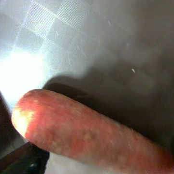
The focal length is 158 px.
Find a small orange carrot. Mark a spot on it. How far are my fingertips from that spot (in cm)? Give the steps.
Where the fingertips would meet: pixel (107, 142), depth ≈ 9.5 cm
Small orange carrot: pixel (83, 133), depth ≈ 7.4 cm
Forward = object depth - fingertip depth = 7.4 - 9.5 = -2.1 cm
Right of the fingertips ≈ -1.1 cm
Down from the fingertips ≈ -1.2 cm
Total distance = sqrt(forward^2 + right^2 + down^2) = sqrt((-2.1)^2 + (-1.1)^2 + (-1.2)^2) = 2.7 cm
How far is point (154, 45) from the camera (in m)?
0.081
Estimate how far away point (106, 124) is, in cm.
8.1
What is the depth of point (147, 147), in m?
0.085
